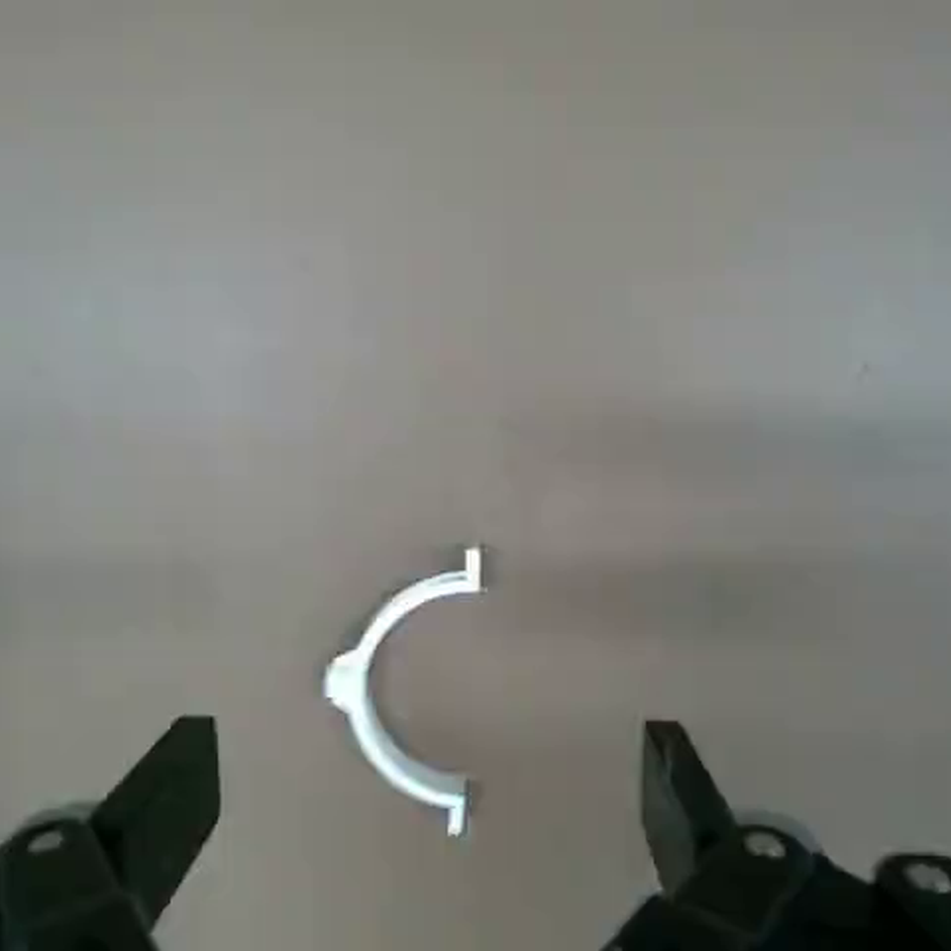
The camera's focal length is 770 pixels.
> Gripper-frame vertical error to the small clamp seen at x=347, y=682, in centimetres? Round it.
It's 8 centimetres down.
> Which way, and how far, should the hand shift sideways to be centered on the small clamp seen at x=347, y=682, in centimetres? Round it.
Something like 6 centimetres left.
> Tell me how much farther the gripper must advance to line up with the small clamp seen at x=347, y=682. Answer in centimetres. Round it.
23 centimetres from the fingertips.
